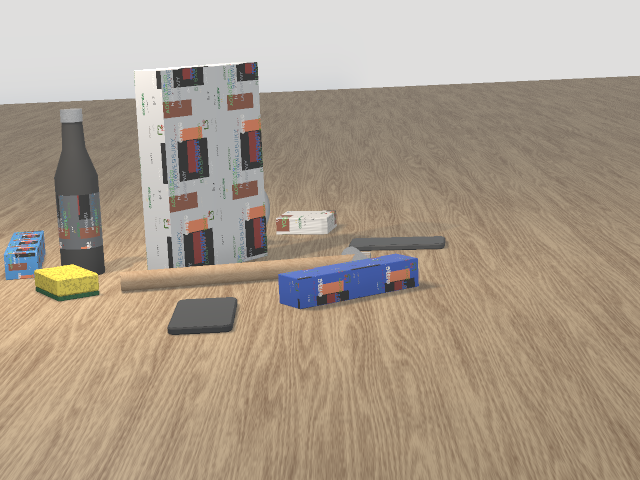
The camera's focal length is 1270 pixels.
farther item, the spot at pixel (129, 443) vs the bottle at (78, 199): The bottle at (78, 199).
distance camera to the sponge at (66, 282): 1.6 metres.
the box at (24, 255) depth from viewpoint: 1.8 metres.
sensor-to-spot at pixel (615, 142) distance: 3.2 metres.
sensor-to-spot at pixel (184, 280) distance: 1.7 metres.
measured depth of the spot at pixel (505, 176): 2.6 metres.
